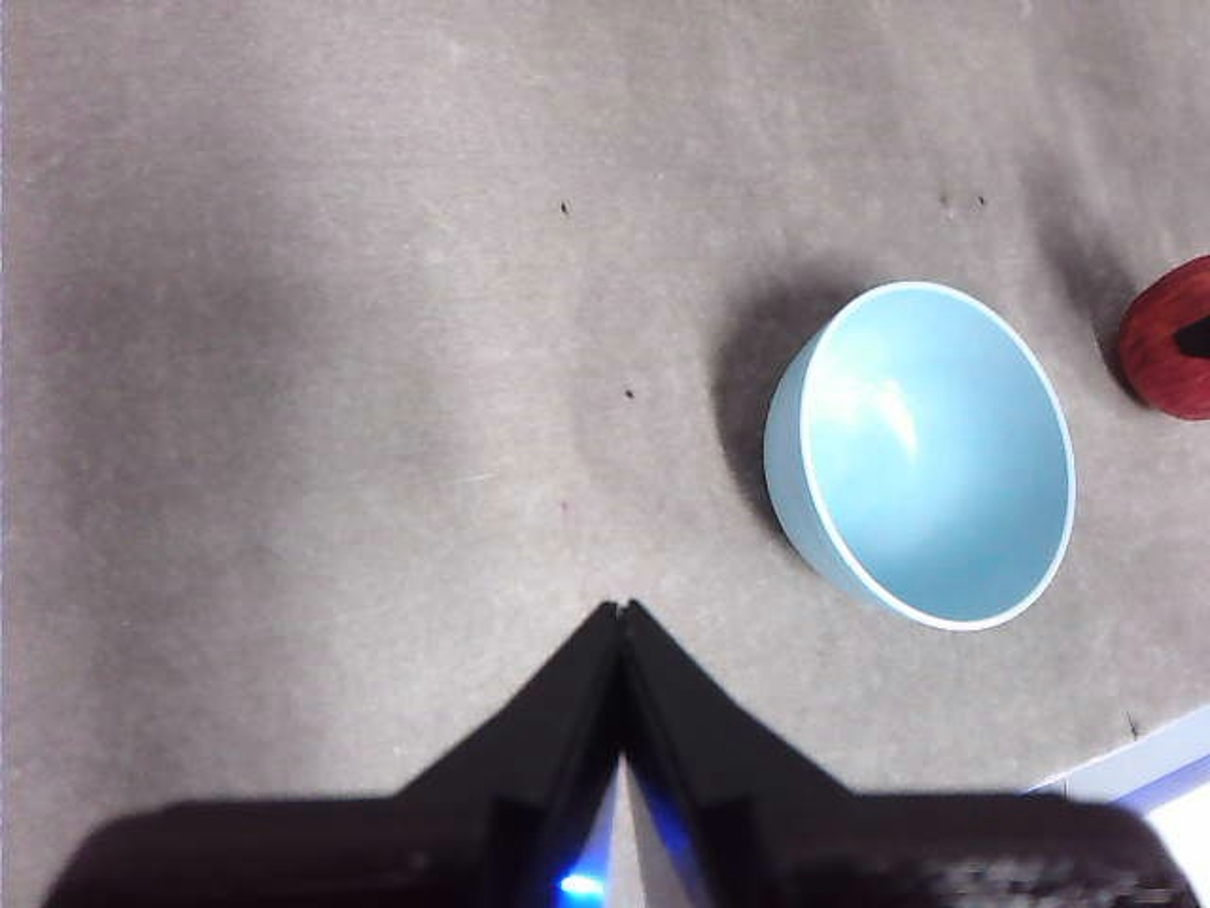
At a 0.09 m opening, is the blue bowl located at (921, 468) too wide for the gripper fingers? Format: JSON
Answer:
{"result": true}
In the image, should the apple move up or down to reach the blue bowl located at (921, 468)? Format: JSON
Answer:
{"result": "down"}
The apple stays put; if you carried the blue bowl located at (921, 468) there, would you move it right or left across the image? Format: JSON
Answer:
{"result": "right"}
